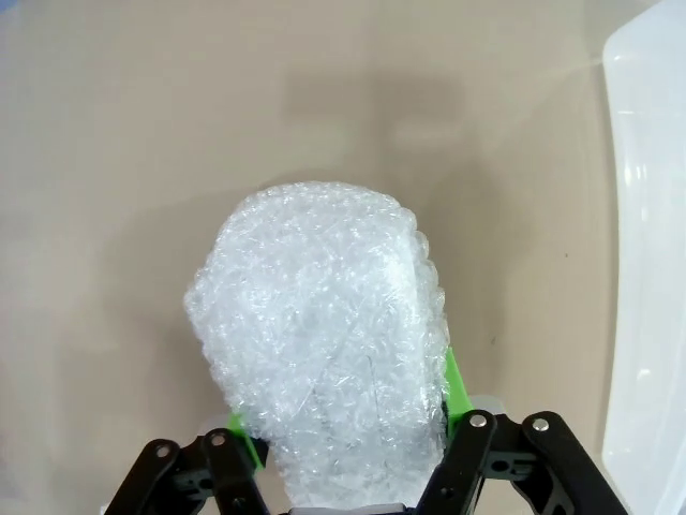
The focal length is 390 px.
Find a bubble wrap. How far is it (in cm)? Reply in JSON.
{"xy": [315, 297], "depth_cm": 9.8}
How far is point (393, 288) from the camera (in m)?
0.098
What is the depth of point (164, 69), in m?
0.149
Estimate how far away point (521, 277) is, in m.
0.185
